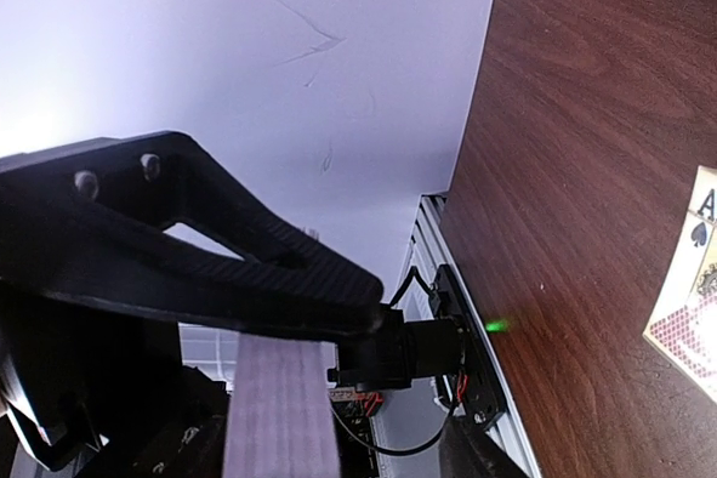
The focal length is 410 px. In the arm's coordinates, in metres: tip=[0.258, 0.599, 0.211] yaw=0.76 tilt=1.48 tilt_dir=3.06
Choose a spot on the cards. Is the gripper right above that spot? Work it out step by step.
Cards: at (282, 430)
Going straight down, the gripper lands at: (341, 440)
Offset right in the image ~ 0.047 m (as if seen from straight overhead; perspective puts the point's pixel left of the landing spot)
Offset up in the image ~ 0.008 m
Image right, in the arm's axes = (cos(yaw), sin(yaw)) = (cos(0.76), sin(0.76)) = (0.725, 0.689)
Image up, in the arm's axes = (-sin(yaw), cos(yaw)) = (-0.689, 0.725)
Move = offset right * image right + offset up * image up = 0.047 * (0.725, 0.689) + 0.008 * (-0.689, 0.725) = (0.029, 0.038) m
Target = tip + move = (0.258, 0.599) + (0.029, 0.038) = (0.287, 0.637) m
Distance to move = sqrt(0.029**2 + 0.038**2) = 0.048 m
Lined up (within 0.02 m)? 0.048 >= 0.02, so no
